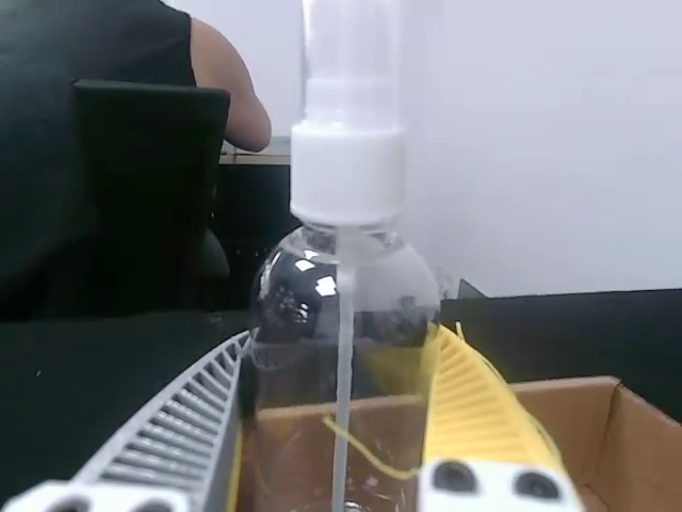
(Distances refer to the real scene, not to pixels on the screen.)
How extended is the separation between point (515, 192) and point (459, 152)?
271 mm

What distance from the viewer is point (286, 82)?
1.740 metres

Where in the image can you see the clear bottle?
(362, 309)

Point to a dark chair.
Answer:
(149, 191)

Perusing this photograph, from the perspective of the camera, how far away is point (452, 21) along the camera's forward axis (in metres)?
1.339

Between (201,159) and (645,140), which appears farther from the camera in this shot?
(645,140)

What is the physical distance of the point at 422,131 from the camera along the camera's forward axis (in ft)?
5.163

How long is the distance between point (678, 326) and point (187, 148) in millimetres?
527

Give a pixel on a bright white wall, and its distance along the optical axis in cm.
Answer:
[554,139], 99.7 cm

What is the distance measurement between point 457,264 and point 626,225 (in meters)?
0.604

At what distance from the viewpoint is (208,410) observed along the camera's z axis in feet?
0.302

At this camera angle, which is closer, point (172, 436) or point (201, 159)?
point (172, 436)

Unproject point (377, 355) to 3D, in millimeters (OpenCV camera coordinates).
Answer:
(10, 21, 95)

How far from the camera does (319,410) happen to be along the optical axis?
9.7 centimetres

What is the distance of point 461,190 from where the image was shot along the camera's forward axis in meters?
1.379

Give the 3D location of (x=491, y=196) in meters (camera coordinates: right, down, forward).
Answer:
(0.415, -0.134, 1.236)

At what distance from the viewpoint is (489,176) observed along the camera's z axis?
1.238 m

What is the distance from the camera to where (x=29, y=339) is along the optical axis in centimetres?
30.9

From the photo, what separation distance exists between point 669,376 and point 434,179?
126.5cm

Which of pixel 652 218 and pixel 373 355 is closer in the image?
pixel 373 355
